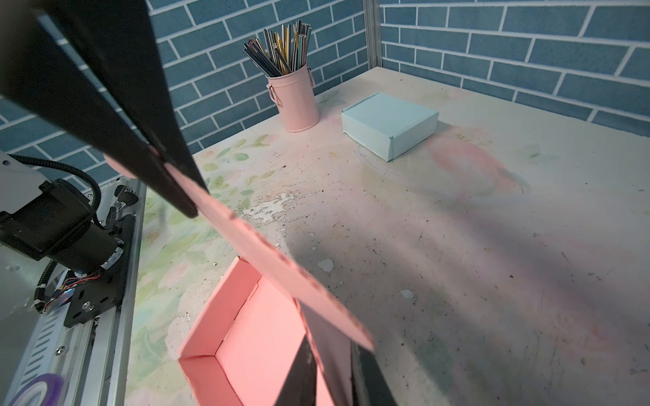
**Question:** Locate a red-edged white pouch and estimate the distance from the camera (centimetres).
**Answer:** This photo doesn't show any red-edged white pouch.

